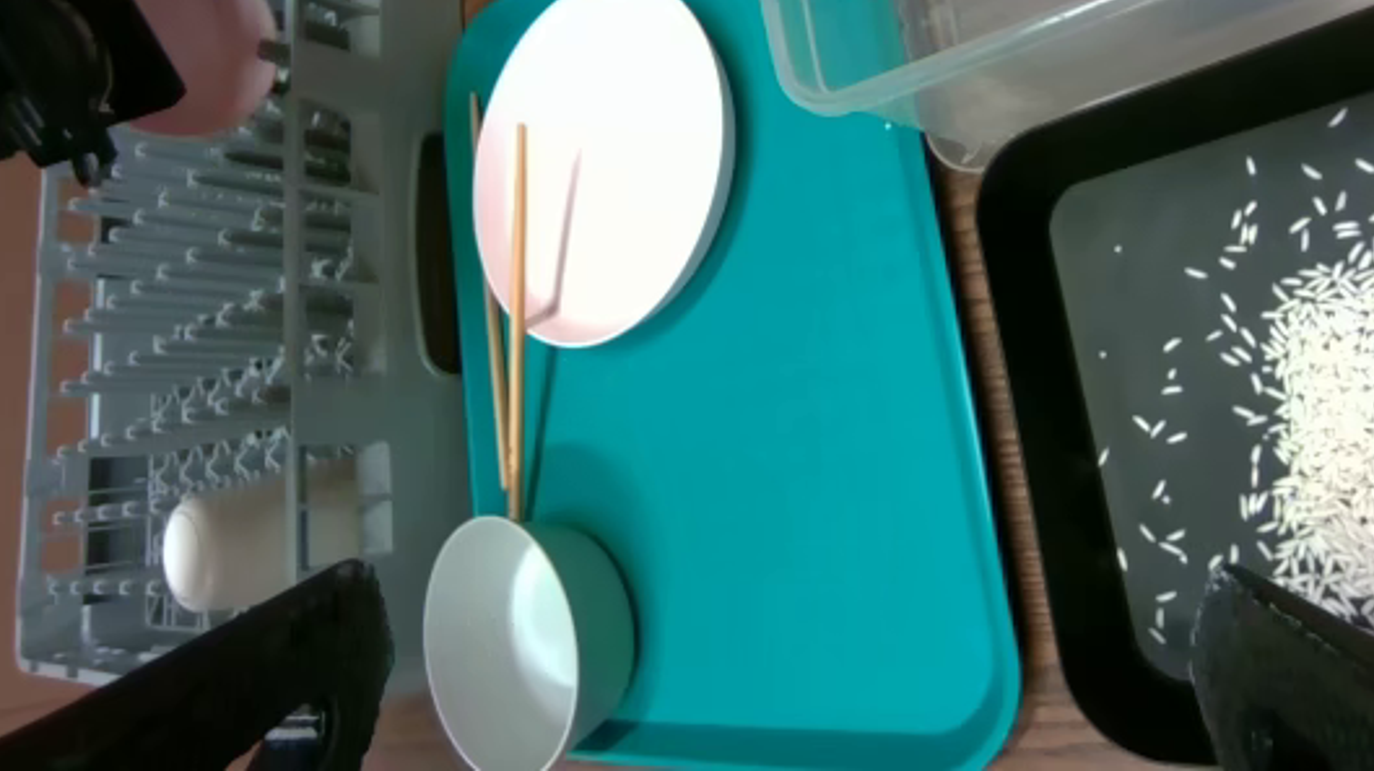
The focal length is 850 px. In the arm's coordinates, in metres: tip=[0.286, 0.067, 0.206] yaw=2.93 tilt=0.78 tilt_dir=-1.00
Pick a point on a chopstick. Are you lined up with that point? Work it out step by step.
Chopstick: pixel (492, 305)
Going straight down, the gripper lands at: (1171, 466)
Gap right in the image ≈ -0.358 m
Gap up in the image ≈ 0.069 m
Image right, in the arm's axes = (cos(yaw), sin(yaw)) = (cos(2.93), sin(2.93)) = (-0.978, 0.210)
Image up, in the arm's axes = (-sin(yaw), cos(yaw)) = (-0.210, -0.978)
Move = gap right × image right + gap up × image up = -0.358 × (-0.978, 0.210) + 0.069 × (-0.210, -0.978) = (0.336, -0.143) m
Goal = tip + move = (0.286, 0.067) + (0.336, -0.143) = (0.622, -0.076) m
Length of the move = √(0.336² + (-0.143)²) = 0.365 m
Lined up (within 0.02 m)? 0.365 ≥ 0.02, so no
